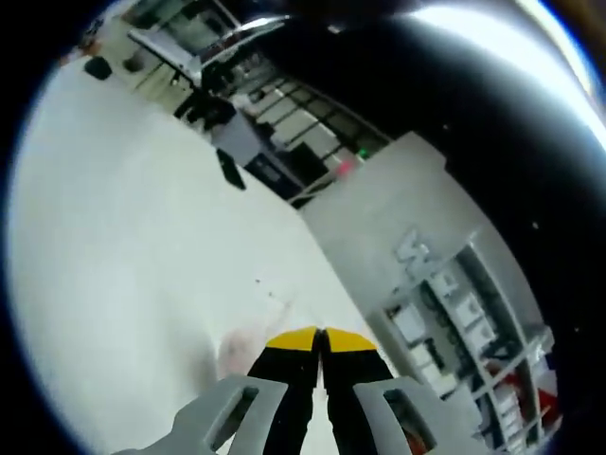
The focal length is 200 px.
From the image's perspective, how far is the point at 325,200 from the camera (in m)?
2.764

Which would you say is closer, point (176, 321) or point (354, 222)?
point (176, 321)

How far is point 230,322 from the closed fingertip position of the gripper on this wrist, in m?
0.166

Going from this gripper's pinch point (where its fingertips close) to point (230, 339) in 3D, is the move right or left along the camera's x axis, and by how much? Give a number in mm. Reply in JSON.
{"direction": "left", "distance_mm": 115}

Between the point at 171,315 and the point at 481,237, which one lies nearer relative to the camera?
the point at 171,315

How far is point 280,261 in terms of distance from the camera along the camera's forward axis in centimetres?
48.8

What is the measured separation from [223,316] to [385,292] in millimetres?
2421

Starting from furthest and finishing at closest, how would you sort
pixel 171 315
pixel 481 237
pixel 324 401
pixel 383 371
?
pixel 481 237, pixel 324 401, pixel 171 315, pixel 383 371

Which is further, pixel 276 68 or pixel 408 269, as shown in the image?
pixel 276 68

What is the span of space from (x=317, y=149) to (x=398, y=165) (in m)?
1.763

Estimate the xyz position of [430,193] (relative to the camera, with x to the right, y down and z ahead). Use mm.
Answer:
(1570, -572, 2385)

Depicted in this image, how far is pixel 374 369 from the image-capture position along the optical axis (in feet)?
0.211

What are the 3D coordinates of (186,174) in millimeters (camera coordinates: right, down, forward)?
(-256, -121, 325)

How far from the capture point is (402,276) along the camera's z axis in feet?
7.612

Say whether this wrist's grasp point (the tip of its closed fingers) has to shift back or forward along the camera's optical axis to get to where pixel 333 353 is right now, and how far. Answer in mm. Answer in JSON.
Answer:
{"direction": "back", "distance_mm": 49}

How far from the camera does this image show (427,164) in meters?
2.408

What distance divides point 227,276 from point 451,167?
307.3 cm

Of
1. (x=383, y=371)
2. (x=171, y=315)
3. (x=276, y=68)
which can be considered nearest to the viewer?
(x=383, y=371)

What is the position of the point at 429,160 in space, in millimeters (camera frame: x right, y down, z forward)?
(1637, -1078, 2408)

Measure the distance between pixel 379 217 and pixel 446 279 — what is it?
3.885 feet

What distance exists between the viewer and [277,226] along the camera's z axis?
2.076 ft

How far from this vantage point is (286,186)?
8.053ft

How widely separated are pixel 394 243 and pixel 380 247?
0.643ft

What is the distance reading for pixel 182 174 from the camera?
0.312 m

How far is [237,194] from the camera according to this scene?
0.501m

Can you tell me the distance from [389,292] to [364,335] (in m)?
1.859

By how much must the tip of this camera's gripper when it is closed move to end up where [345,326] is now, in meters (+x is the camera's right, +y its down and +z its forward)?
(0.079, 0.220, 0.435)
